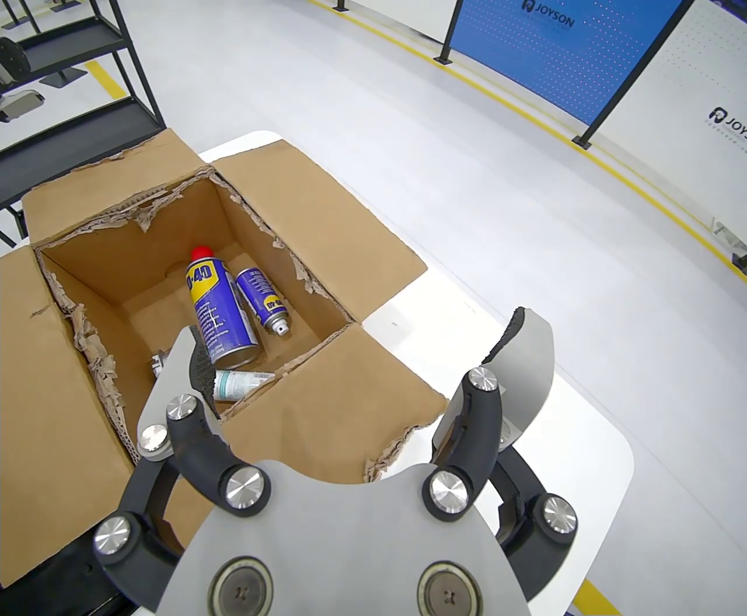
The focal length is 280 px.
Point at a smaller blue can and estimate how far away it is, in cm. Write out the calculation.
Pixel: (263, 301)
Edge pixels: (243, 269), (285, 333)
Size in pixels = sqrt((285 - 243)**2 + (333 - 269)**2) = 77 px
Real size ~ 11.9 cm
Depth = focal length * real size / size in pixels = 280 * 11.9 / 77 = 43.3 cm
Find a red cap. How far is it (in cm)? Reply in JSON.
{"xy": [202, 253], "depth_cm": 44.3}
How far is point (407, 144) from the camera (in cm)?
176.8
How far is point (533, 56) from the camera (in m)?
1.91
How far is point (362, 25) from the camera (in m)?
2.53
